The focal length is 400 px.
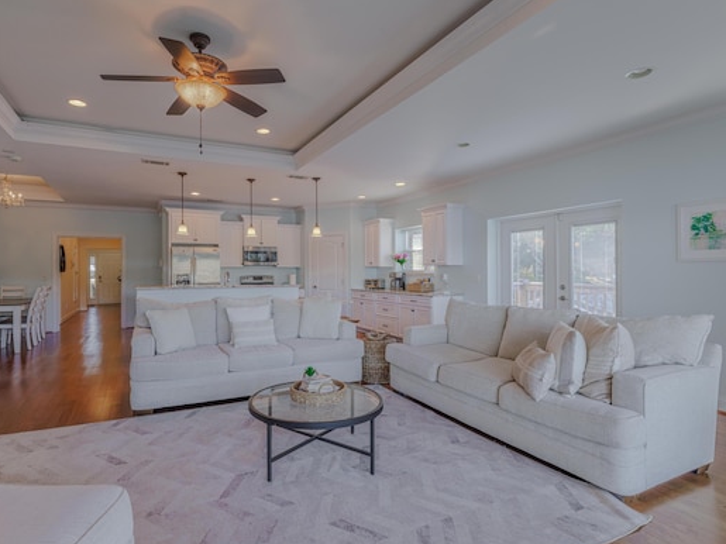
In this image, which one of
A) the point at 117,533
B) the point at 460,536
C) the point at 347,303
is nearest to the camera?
the point at 117,533

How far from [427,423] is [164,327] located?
8.38 ft

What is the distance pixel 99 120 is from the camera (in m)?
4.10

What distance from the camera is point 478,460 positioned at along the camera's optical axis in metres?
2.75

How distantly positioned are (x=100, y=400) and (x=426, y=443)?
311 cm

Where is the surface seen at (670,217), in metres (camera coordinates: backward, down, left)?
(-4.18, -0.53, -3.00)

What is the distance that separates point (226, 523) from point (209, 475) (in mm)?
522

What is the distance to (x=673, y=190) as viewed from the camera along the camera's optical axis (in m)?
4.15

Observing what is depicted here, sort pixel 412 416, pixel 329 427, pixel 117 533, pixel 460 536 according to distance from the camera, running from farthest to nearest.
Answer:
1. pixel 412 416
2. pixel 329 427
3. pixel 460 536
4. pixel 117 533

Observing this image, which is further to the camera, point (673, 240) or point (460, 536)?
point (673, 240)

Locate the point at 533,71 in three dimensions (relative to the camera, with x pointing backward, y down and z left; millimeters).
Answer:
(-2966, -1437, -1206)

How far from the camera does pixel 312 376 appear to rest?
9.08 ft

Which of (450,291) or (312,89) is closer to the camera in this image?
(312,89)

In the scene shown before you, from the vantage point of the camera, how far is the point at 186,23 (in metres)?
2.57

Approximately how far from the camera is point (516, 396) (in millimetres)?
2792

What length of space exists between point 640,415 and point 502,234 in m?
3.98

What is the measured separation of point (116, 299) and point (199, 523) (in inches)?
560

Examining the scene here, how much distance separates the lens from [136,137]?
4.51 metres

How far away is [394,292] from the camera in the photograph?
7228 mm

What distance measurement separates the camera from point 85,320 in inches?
370

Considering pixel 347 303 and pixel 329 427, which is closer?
pixel 329 427

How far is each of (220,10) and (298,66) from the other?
0.80 m

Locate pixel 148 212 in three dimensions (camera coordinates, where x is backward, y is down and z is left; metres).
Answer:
(-8.79, -1.38, 4.94)
